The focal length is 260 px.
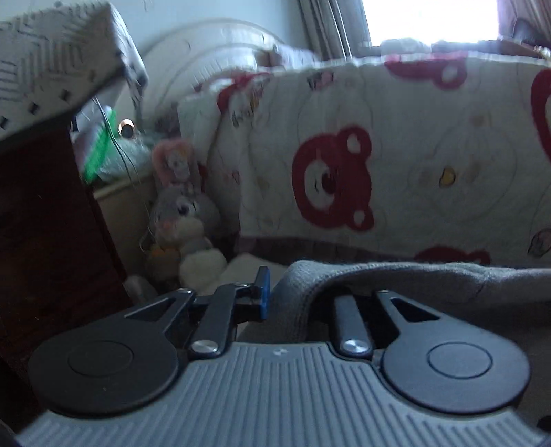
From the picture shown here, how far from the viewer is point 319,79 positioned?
54.4 cm

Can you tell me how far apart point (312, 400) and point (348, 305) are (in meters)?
0.04

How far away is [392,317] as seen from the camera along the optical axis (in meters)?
0.07

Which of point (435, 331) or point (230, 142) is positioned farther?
point (230, 142)

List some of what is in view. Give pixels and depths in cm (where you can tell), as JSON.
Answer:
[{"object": "white quilt", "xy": [430, 165], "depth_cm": 44.6}, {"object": "cluttered side cabinet", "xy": [117, 199], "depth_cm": 59.7}, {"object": "grey cloth", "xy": [413, 279]}]

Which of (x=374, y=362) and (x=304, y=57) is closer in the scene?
(x=374, y=362)

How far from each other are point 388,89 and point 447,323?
53.9 centimetres

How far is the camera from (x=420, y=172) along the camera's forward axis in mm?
462

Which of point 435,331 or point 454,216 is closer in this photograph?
point 435,331

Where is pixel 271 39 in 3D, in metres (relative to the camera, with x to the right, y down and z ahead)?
(-0.059, -1.312, 1.469)

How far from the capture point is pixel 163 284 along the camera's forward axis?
0.59 m

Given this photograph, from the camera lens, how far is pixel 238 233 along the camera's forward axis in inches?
27.61

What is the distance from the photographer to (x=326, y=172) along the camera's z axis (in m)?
0.58

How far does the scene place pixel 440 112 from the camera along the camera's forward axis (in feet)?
1.34

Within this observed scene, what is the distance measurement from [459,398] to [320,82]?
637 millimetres

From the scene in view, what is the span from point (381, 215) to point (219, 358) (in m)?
0.53

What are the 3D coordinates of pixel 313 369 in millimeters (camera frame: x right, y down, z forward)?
(8, 35, 56)

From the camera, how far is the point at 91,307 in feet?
1.18
